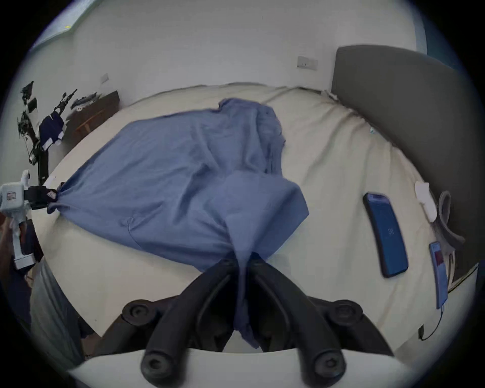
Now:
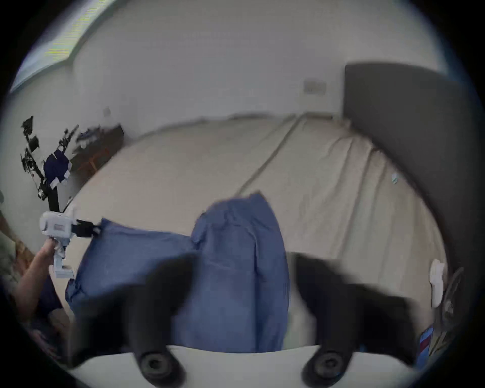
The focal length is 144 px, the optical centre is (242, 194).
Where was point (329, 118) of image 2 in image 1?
[318, 92]
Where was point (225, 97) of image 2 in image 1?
[224, 67]
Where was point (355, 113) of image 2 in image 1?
[341, 89]
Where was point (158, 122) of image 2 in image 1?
[156, 88]
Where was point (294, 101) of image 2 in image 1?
[287, 75]
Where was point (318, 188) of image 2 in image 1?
[305, 115]
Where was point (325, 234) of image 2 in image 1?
[313, 132]
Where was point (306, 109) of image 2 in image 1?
[297, 83]
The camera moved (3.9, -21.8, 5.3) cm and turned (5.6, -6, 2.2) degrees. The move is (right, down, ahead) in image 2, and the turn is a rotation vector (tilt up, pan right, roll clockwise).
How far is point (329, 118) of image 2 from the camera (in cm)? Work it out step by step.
Match in image 1: (318, 92)
Lens distortion: too large to triangulate
Depth ~ 84.6 cm
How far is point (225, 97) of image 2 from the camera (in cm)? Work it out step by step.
Match in image 1: (224, 67)
Lens distortion: too large to triangulate
Depth ~ 96.7 cm
